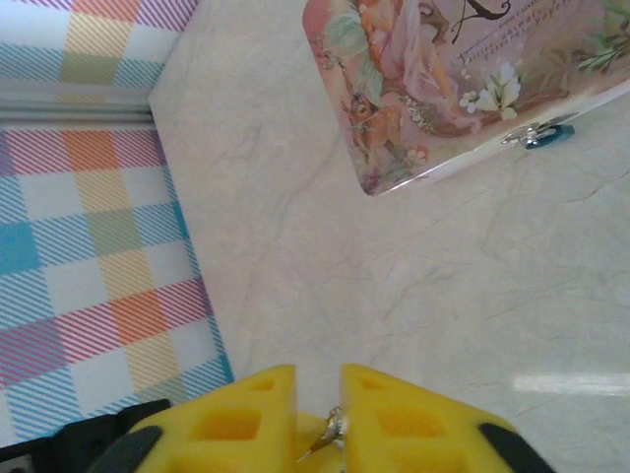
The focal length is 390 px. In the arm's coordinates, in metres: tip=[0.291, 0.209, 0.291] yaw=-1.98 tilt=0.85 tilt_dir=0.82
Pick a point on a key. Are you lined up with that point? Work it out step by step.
Key: pixel (334, 432)
Going straight down, the gripper lands at: (596, 228)
Error right in the picture ≈ 0.002 m
Error up in the picture ≈ -0.014 m
Picture right, in the arm's axes = (cos(yaw), sin(yaw)) = (cos(-1.98), sin(-1.98)) = (-0.398, -0.917)
Picture up, in the arm's axes = (-sin(yaw), cos(yaw)) = (0.917, -0.398)
Move = error right · picture right + error up · picture up = 0.002 · (-0.398, -0.917) + (-0.014) · (0.917, -0.398) = (-0.014, 0.004) m
New position = tip + move = (0.291, 0.209) + (-0.014, 0.004) = (0.277, 0.213) m
Length of the move = √((-0.014)² + 0.004²) = 0.015 m
Lined up (within 0.02 m)? 0.015 < 0.02, so yes
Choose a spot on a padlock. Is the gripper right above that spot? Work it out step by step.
Padlock: pixel (548, 134)
Going straight down, the gripper lands at: (596, 228)
Error right in the picture ≈ -0.023 m
Error up in the picture ≈ 0.066 m
Picture right, in the arm's axes = (cos(yaw), sin(yaw)) = (cos(-1.98), sin(-1.98)) = (-0.398, -0.917)
Picture up, in the arm's axes = (-sin(yaw), cos(yaw)) = (0.917, -0.398)
Move = error right · picture right + error up · picture up = -0.023 · (-0.398, -0.917) + 0.066 · (0.917, -0.398) = (0.070, -0.005) m
New position = tip + move = (0.291, 0.209) + (0.070, -0.005) = (0.361, 0.204) m
Length of the move = √(0.070² + (-0.005)²) = 0.070 m
Lined up (within 0.02 m)? 0.070 ≥ 0.02, so no
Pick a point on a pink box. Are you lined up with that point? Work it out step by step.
Pink box: pixel (443, 80)
Going straight down, the gripper lands at: (596, 228)
Error right in the picture ≈ -0.077 m
Error up in the picture ≈ 0.103 m
Picture right, in the arm's axes = (cos(yaw), sin(yaw)) = (cos(-1.98), sin(-1.98)) = (-0.398, -0.917)
Picture up, in the arm's axes = (-sin(yaw), cos(yaw)) = (0.917, -0.398)
Move = error right · picture right + error up · picture up = -0.077 · (-0.398, -0.917) + 0.103 · (0.917, -0.398) = (0.125, 0.030) m
New position = tip + move = (0.291, 0.209) + (0.125, 0.030) = (0.416, 0.239) m
Length of the move = √(0.125² + 0.030²) = 0.129 m
Lined up (within 0.02 m)? 0.129 ≥ 0.02, so no
